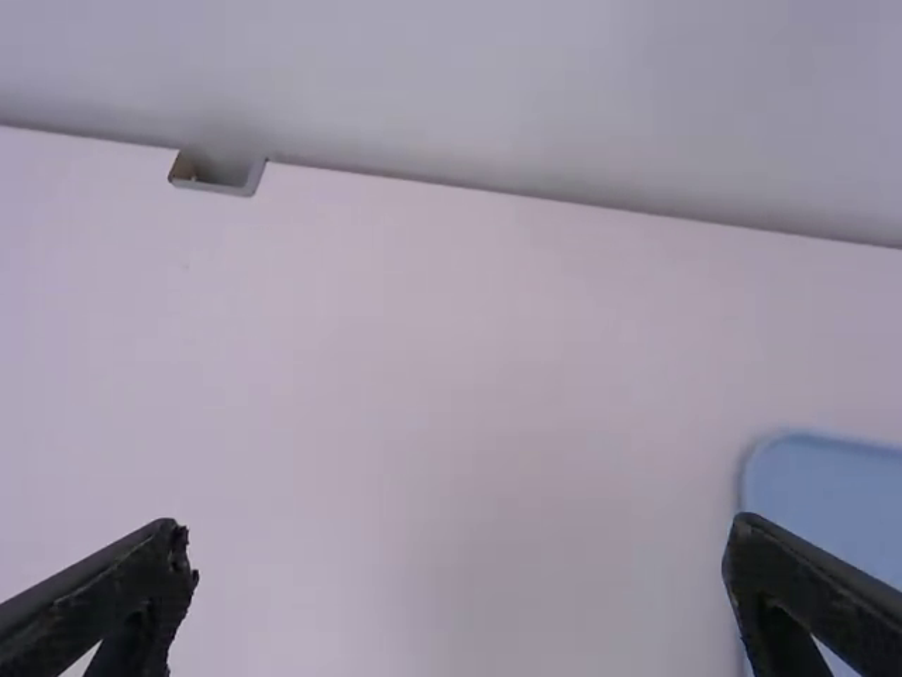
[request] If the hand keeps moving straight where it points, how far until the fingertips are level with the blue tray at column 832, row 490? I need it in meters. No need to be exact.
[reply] 0.17
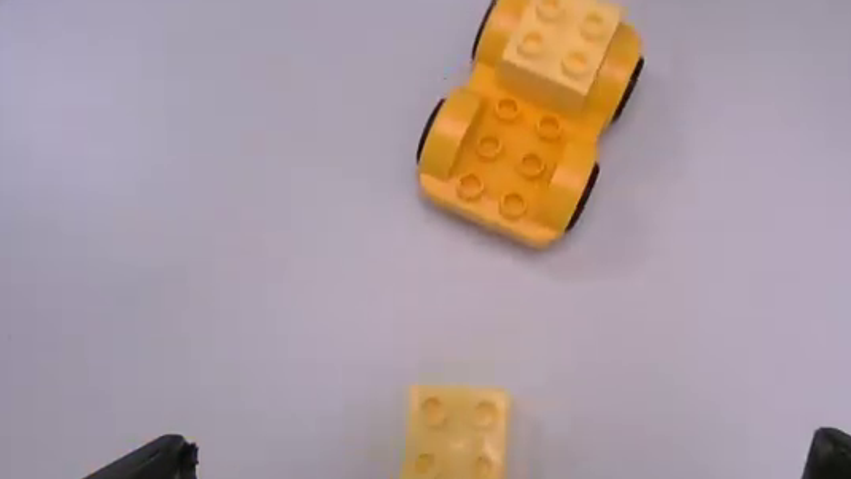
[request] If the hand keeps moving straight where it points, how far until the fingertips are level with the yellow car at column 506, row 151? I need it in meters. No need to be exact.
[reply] 0.14
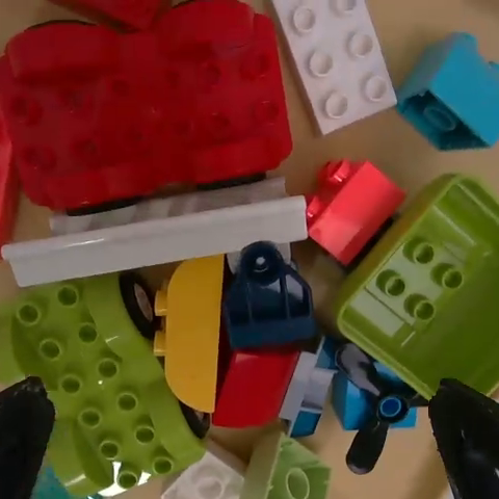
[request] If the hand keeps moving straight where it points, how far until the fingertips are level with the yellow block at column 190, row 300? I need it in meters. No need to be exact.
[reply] 0.05
